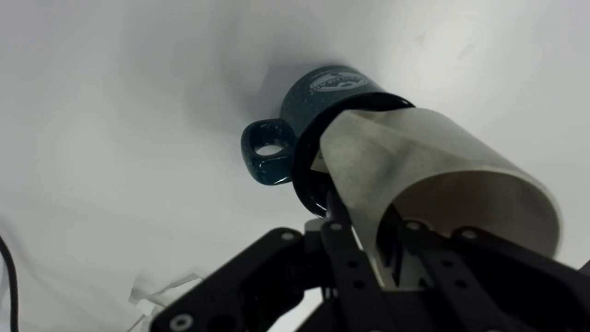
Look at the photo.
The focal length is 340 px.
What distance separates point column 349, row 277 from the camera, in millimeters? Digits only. 92
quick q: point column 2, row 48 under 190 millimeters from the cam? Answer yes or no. no
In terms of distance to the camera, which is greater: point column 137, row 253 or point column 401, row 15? point column 137, row 253
